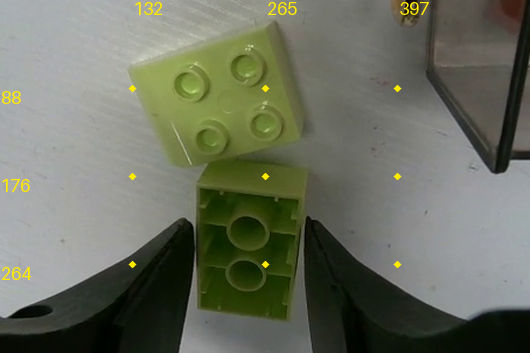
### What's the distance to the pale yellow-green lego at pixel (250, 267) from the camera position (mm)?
146 millimetres.

